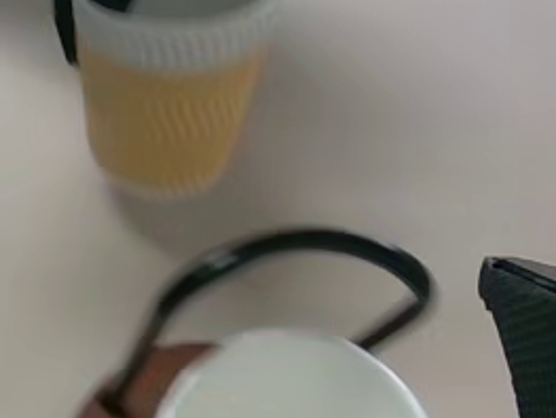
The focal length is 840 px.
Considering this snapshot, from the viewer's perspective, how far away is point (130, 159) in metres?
0.29

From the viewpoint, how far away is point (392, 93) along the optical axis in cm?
38.0

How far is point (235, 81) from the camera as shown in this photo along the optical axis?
0.27m

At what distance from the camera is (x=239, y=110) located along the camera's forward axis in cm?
28.7

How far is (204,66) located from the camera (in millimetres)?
254

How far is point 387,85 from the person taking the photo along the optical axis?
38.1 centimetres

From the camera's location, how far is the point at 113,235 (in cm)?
31.2

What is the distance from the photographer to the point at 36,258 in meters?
0.30

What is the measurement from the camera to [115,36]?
0.25 metres

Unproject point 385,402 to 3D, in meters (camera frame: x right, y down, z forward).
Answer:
(0.027, 0.050, 0.222)

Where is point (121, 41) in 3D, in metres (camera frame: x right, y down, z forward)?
(-0.047, -0.050, 0.246)
